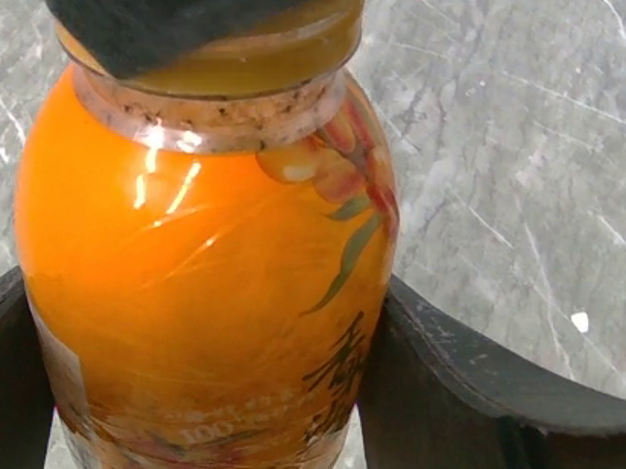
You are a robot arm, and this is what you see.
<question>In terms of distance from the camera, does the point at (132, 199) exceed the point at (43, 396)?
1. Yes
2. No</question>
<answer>2</answer>
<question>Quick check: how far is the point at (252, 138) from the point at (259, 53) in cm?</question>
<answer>1.2 cm</answer>
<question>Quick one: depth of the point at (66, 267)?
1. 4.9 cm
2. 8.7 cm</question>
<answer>2</answer>
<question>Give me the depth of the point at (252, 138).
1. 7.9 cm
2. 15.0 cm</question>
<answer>1</answer>
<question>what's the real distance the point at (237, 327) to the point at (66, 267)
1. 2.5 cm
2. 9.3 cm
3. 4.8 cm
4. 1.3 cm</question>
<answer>1</answer>
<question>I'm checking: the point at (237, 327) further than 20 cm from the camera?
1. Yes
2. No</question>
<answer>2</answer>
